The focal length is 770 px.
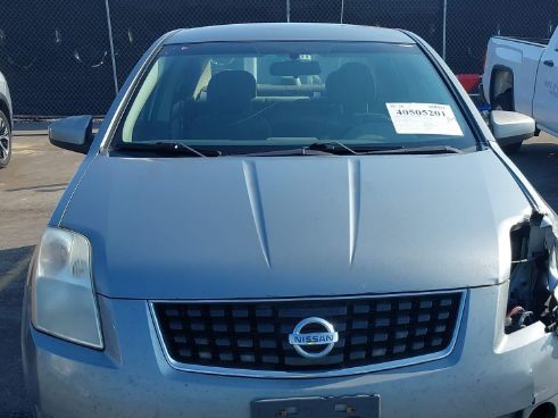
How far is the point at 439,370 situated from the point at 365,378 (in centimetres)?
23

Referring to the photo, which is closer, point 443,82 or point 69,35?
point 443,82

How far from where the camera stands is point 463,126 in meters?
3.71

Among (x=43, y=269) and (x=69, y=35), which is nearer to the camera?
(x=43, y=269)

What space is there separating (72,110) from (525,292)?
1305 centimetres

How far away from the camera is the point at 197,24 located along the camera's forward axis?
14.5 m

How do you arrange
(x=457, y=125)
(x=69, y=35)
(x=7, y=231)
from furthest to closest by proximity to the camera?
1. (x=69, y=35)
2. (x=7, y=231)
3. (x=457, y=125)

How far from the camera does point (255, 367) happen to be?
2.39 m

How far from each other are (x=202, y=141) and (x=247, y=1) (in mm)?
11339

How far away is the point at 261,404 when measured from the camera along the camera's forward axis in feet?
7.59

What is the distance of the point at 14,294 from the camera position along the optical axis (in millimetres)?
5385

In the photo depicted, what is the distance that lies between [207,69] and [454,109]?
1.30 meters

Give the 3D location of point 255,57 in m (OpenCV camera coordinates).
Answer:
(-0.12, -0.80, 4.20)

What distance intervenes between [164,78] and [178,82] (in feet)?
0.32

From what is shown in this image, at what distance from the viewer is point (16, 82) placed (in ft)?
48.1

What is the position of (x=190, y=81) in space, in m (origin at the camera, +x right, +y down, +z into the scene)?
(-0.45, -0.65, 4.09)

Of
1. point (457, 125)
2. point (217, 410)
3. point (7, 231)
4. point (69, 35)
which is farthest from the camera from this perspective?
point (69, 35)

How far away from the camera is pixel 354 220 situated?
2758mm

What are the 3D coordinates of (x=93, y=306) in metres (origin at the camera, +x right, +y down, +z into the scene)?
(-0.60, 0.32, 2.56)

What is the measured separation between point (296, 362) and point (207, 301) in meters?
0.34

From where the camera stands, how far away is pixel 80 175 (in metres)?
3.33

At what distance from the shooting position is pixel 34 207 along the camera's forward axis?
26.4 ft

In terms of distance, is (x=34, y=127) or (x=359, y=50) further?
(x=34, y=127)
